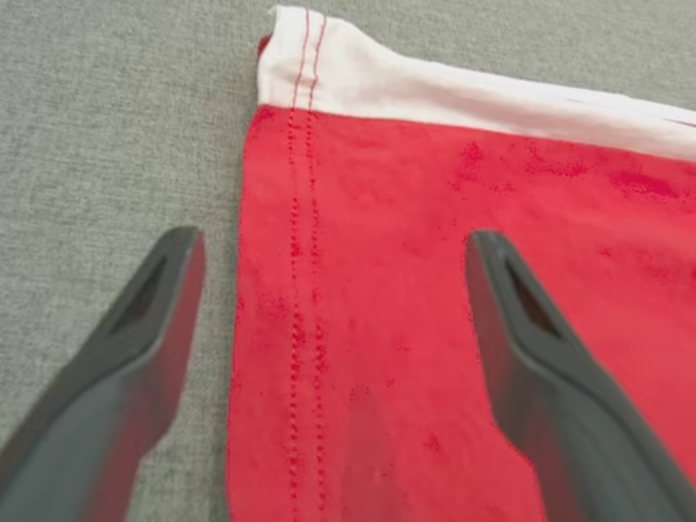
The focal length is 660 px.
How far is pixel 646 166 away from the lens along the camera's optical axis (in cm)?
20.9

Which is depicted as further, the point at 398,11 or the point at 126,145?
the point at 398,11

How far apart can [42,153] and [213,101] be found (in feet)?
0.166

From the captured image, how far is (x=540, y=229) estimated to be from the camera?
0.613 feet

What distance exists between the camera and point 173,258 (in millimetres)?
95

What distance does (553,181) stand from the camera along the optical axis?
0.198 m

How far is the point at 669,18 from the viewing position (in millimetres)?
306

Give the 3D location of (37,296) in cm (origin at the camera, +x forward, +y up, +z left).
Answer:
(14.2, -0.8, 6.9)

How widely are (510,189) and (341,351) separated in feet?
0.244

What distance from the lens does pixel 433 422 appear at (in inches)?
5.96

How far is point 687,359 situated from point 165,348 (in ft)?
0.474

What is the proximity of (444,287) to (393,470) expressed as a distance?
48mm

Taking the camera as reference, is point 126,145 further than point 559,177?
No

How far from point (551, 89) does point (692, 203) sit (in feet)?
0.184

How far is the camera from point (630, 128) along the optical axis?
0.682 ft

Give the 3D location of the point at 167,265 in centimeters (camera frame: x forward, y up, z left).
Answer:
(9.4, -0.1, 2.6)

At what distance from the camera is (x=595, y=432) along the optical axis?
7.5cm

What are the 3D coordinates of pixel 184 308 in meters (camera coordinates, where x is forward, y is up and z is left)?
(0.092, -0.007, 0.023)

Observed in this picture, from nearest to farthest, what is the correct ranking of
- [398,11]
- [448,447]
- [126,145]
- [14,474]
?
[14,474] < [448,447] < [126,145] < [398,11]

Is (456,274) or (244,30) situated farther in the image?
(244,30)

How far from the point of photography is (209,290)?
0.157 meters

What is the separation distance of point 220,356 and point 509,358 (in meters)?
0.081

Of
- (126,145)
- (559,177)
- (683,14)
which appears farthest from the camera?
(683,14)
